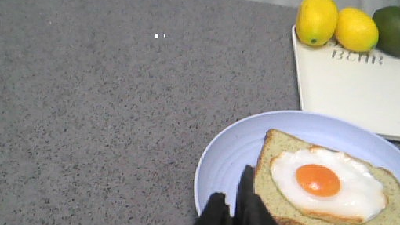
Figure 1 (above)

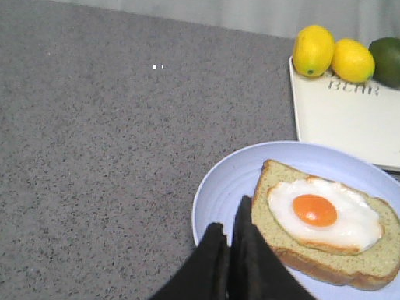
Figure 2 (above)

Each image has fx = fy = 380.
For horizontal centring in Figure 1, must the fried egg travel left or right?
left
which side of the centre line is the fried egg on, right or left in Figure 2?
right
